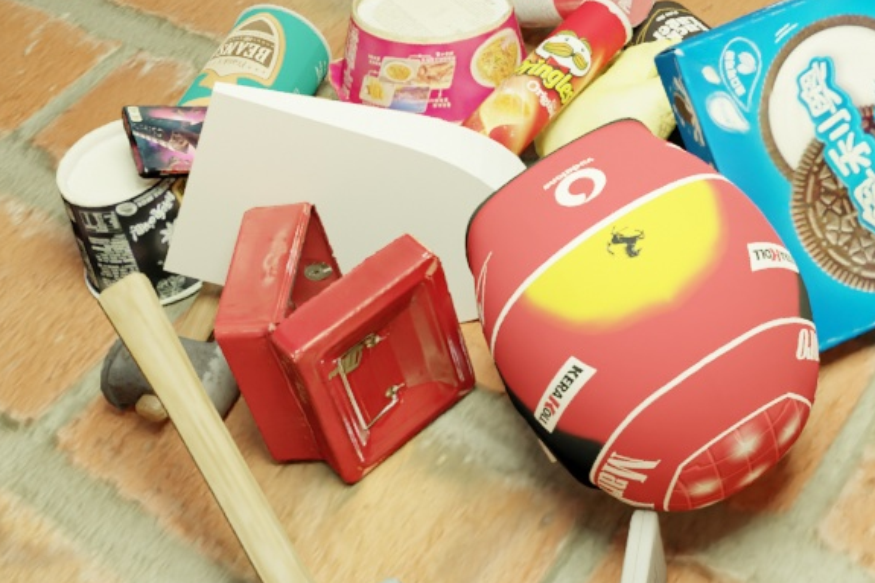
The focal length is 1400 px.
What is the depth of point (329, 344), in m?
0.92
